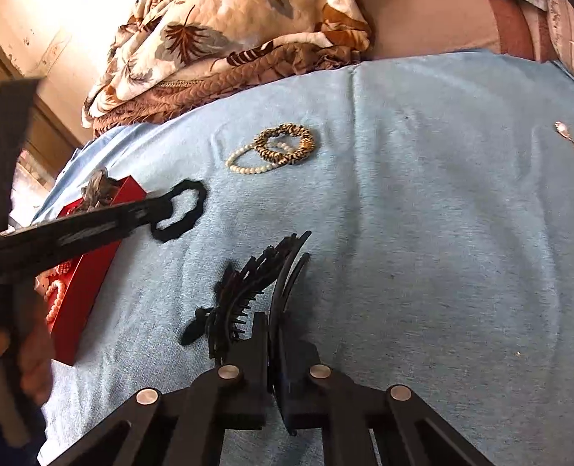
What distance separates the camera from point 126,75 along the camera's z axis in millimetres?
417

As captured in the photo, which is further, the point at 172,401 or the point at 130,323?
the point at 130,323

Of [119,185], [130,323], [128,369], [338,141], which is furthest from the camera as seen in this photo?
[119,185]

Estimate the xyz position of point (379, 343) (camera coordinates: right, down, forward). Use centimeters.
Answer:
(4.8, 5.5, 11.8)

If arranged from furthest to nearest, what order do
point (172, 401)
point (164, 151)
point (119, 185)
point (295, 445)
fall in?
point (164, 151) > point (119, 185) > point (295, 445) > point (172, 401)

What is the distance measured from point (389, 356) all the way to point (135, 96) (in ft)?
2.126

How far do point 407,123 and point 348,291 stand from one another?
0.171 meters

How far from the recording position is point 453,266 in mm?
126

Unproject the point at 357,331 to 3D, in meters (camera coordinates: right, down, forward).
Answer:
(0.038, 0.051, 0.126)

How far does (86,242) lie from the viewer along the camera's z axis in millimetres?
88

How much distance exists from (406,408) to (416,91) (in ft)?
0.988

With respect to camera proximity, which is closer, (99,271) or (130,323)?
(130,323)

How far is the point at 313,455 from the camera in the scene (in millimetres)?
91

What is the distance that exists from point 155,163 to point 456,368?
42.1 cm

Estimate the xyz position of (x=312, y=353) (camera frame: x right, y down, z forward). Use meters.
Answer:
(0.010, 0.044, 0.089)

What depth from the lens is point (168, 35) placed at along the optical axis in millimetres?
330

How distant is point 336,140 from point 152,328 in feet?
0.732

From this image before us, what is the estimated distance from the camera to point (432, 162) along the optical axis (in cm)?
17.4

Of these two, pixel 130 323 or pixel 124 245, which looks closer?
pixel 130 323

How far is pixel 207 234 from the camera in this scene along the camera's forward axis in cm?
21.2

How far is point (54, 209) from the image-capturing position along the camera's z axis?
0.448 meters

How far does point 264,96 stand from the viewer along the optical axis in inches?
14.01

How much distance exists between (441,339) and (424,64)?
362 mm
